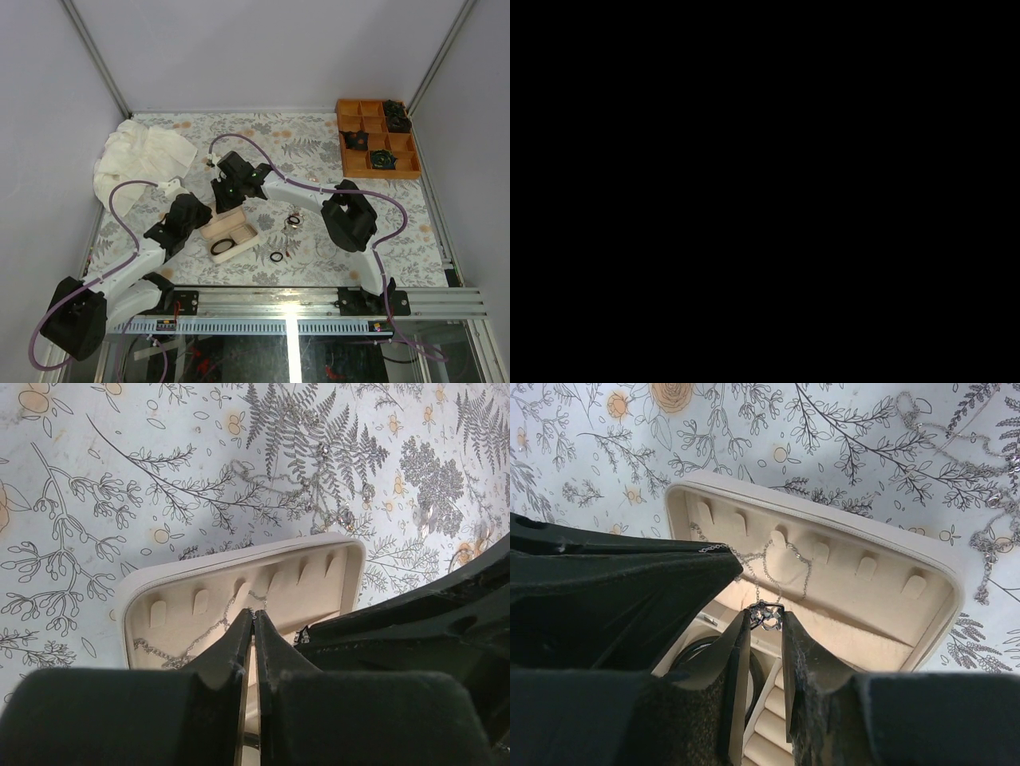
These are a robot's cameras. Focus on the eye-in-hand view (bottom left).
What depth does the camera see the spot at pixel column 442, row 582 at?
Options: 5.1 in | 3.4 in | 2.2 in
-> 5.1 in
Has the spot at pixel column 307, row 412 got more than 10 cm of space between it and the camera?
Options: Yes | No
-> Yes
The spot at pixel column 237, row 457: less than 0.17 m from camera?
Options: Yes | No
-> No
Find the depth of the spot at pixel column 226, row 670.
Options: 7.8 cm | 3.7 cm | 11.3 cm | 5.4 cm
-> 7.8 cm
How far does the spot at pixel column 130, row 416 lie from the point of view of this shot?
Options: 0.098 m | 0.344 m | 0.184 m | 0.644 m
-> 0.184 m
